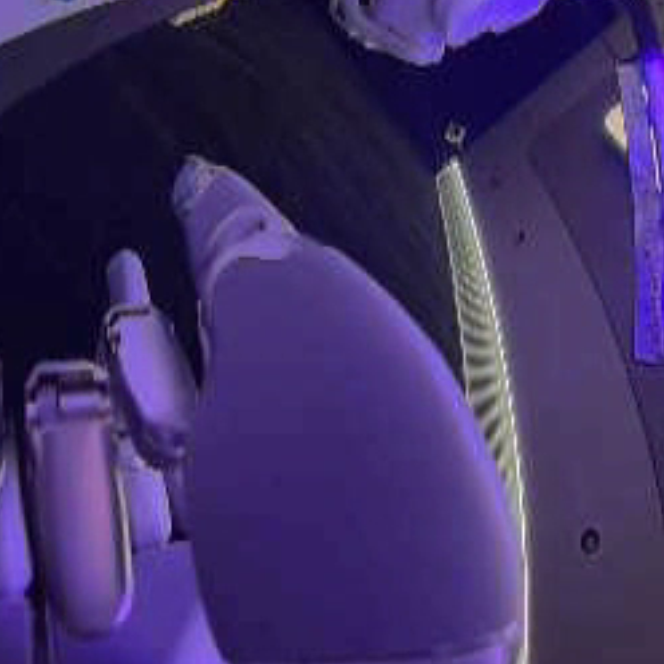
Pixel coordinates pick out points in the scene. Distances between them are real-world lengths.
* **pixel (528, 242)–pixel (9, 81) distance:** 2.44 metres
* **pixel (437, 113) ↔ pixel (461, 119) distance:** 0.23 metres
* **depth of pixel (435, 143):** 2.86 metres
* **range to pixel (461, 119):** 2.84 metres
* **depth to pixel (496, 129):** 2.91 metres
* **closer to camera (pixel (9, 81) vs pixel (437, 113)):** pixel (9, 81)
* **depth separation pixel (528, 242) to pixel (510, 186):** 0.37 metres
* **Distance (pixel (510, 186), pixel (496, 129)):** 0.71 metres
